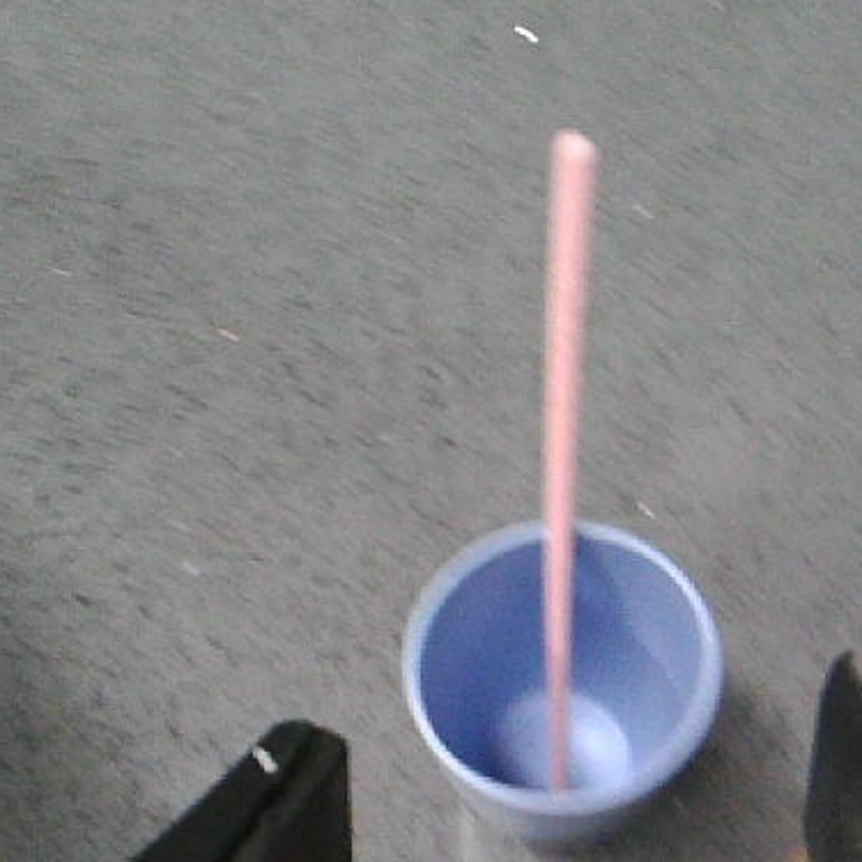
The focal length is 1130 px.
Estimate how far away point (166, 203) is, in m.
0.496
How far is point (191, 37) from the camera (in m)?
0.547
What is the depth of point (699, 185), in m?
0.509
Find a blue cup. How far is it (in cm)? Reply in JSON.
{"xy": [647, 649], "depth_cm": 33.0}
